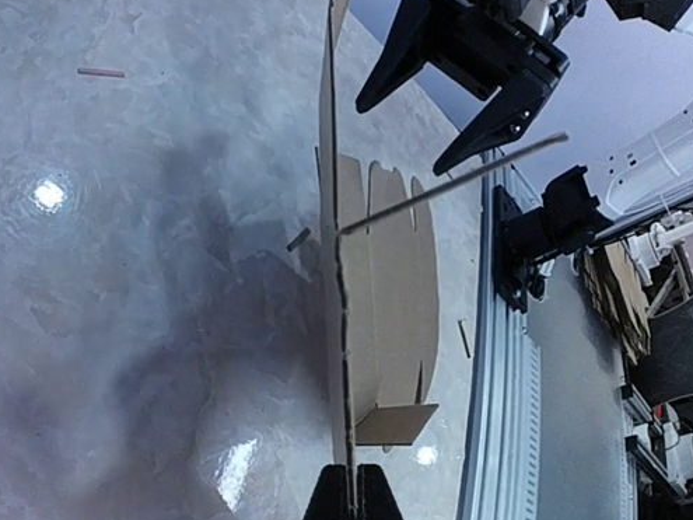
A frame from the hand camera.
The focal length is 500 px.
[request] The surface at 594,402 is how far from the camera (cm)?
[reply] around 72.0 centimeters
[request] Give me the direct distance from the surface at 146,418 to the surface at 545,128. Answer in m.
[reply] around 0.730 meters
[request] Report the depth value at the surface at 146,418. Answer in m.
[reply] around 0.238 meters
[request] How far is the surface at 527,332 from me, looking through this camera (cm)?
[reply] around 59.6 centimeters
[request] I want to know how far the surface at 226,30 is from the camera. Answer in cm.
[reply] around 39.7 centimeters
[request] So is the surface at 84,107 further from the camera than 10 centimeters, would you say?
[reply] yes
